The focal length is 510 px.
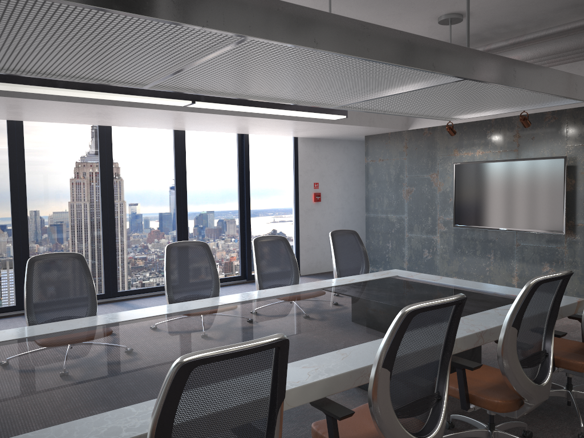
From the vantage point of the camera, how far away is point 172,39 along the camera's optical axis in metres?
2.35

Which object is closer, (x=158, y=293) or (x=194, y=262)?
(x=194, y=262)

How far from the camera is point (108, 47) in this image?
246 cm

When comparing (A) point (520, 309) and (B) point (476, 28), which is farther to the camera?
(B) point (476, 28)

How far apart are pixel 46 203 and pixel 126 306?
1.78 m

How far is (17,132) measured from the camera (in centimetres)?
665

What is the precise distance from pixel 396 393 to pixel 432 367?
0.82 feet

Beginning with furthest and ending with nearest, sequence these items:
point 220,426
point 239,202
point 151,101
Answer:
point 239,202
point 151,101
point 220,426

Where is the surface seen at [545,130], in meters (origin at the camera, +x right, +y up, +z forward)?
(3.23, 1.13, 6.44)

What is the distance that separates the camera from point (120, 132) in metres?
7.45

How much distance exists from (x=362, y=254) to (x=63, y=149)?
175 inches

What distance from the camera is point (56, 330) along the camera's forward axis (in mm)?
3171

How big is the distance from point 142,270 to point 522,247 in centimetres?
547

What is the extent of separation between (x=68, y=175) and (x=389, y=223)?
5.10 metres

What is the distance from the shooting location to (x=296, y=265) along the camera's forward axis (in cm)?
490

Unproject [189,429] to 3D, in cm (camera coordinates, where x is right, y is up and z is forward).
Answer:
(-32, -66, 160)

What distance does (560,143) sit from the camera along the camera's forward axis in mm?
6298

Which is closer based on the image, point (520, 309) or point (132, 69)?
point (520, 309)

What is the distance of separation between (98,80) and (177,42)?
1022 millimetres

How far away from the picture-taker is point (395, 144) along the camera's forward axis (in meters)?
8.48

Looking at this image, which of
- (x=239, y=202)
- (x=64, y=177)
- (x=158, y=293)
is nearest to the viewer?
(x=64, y=177)

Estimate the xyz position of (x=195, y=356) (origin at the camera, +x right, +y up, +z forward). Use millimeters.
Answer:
(-269, -385, 1418)

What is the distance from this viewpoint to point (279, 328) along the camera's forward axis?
124 inches
